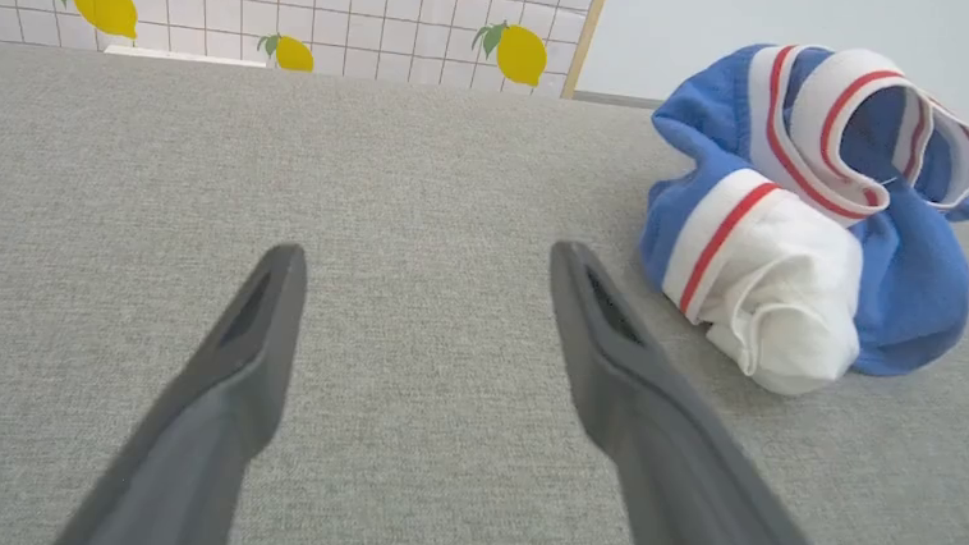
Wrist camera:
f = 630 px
From where the picture was taken, the garment at (804, 256) is about 202 millimetres away.
The span of the garment at (804, 256) from edge to edge is 110 millimetres.
